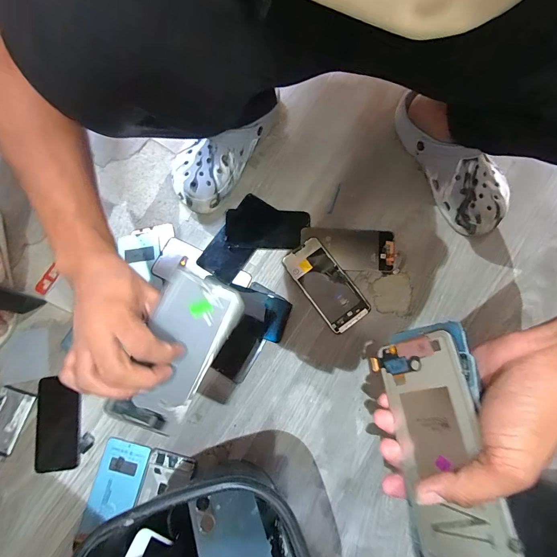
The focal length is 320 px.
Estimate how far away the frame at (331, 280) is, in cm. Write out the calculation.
Edge pixels: (298, 248), (355, 323)
True size across the view ≈ 15.7 cm
Size in the image = √((355 − 298)² + (323 − 248)²) = 94 px
Depth = focal length × true size / size in the image = 320 × 15.7 / 94 = 53.4 cm
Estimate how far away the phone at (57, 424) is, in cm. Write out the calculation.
Edge pixels: (57, 376), (53, 472)
True size across the view ≈ 15.1 cm
Size in the image = √((57 − 53)² + (472 − 376)²) = 96 px
Depth = focal length × true size / size in the image = 320 × 15.1 / 96 = 50.3 cm
